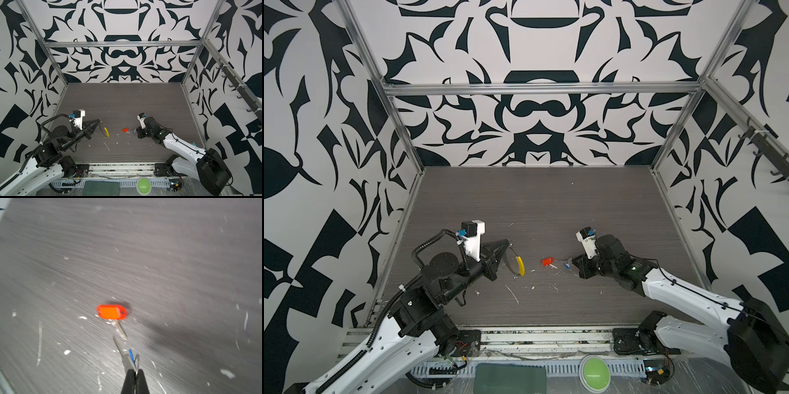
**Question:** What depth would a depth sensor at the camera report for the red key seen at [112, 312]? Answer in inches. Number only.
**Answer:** 7.2

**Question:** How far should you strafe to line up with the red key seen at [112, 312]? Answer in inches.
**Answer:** left by 1.2

